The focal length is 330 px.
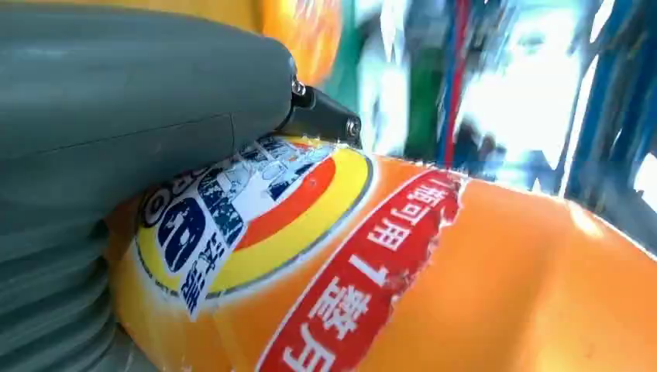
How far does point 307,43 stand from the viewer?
44.2cm

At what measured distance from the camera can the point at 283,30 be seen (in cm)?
41.1

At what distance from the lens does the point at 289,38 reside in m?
0.41

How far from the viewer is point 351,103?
2.586 feet
